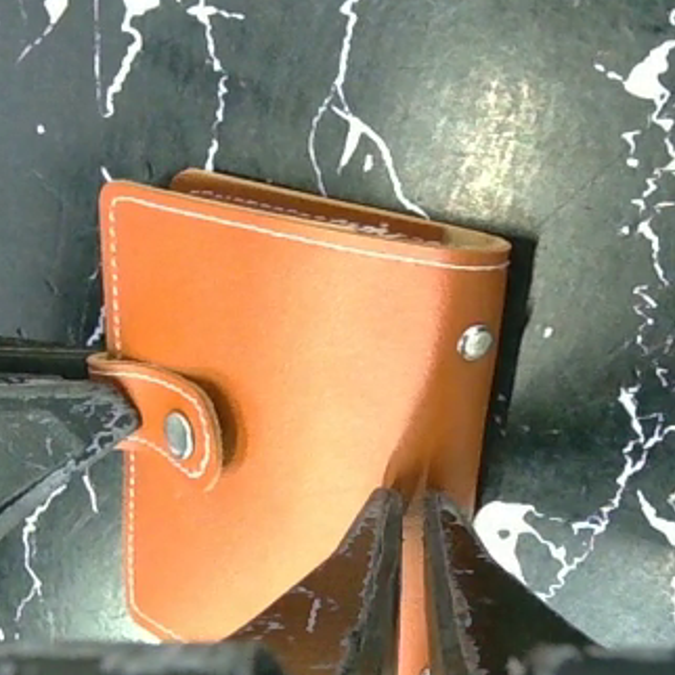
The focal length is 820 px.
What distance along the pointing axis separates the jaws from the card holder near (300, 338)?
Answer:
22 mm
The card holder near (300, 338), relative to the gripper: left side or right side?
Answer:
left
